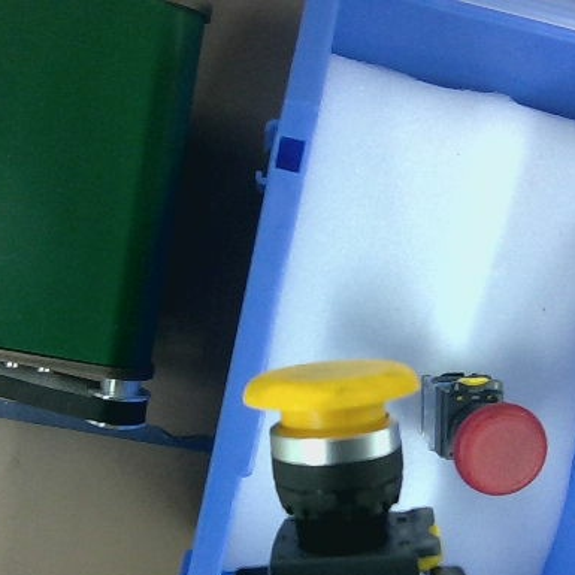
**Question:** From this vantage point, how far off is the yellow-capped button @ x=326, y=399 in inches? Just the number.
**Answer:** 6

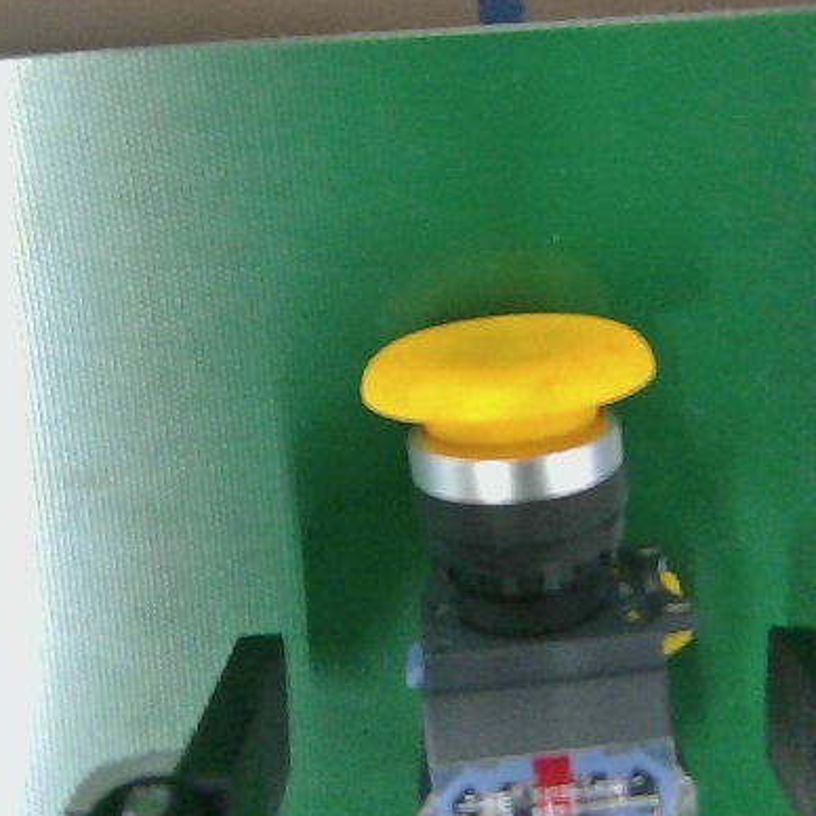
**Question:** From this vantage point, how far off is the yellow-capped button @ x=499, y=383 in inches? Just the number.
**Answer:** 5

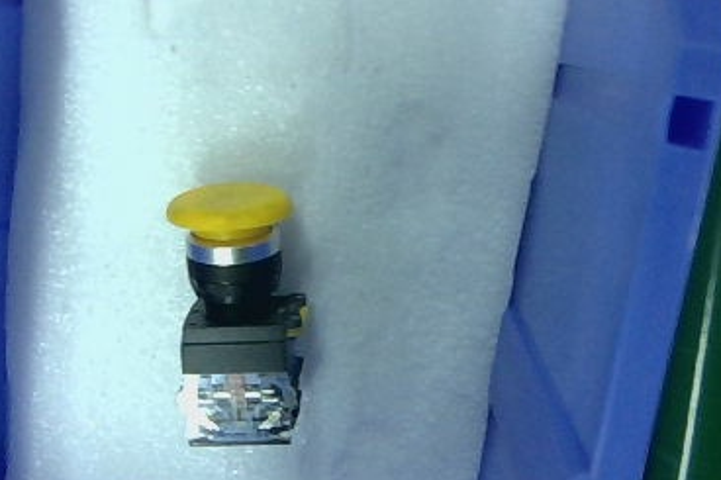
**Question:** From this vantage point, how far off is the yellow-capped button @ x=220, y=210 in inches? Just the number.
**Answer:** 11

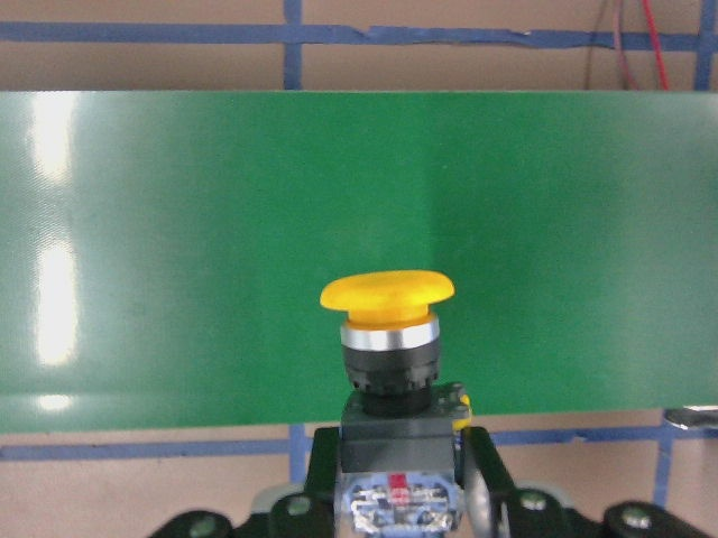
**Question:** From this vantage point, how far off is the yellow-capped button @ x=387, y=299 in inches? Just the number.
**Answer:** 6

